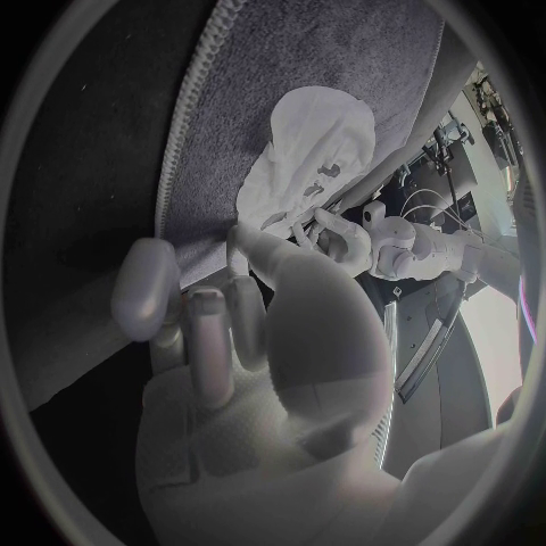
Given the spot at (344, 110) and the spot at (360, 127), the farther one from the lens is the spot at (360, 127).
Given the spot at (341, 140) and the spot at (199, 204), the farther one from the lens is the spot at (341, 140).
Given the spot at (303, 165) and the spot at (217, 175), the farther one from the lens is the spot at (303, 165).
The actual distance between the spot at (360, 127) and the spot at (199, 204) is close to 0.136 meters.
